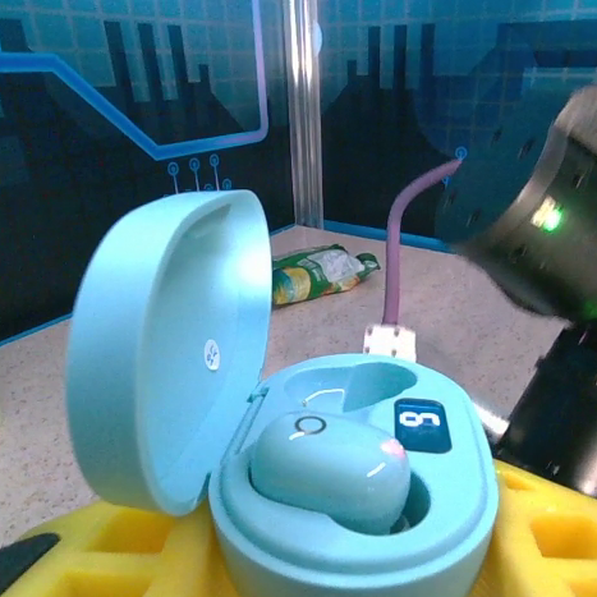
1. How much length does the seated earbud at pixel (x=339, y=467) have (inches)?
0.8 inches
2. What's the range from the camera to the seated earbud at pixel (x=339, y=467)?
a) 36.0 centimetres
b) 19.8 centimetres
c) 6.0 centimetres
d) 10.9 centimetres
c)
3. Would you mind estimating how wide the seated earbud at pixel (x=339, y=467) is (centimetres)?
1.2 centimetres
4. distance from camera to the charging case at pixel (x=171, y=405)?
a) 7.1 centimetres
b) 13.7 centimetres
a)
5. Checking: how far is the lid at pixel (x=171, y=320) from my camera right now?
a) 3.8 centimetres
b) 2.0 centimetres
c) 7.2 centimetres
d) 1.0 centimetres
c)
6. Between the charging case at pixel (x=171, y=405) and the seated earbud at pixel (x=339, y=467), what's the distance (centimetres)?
2.7 centimetres
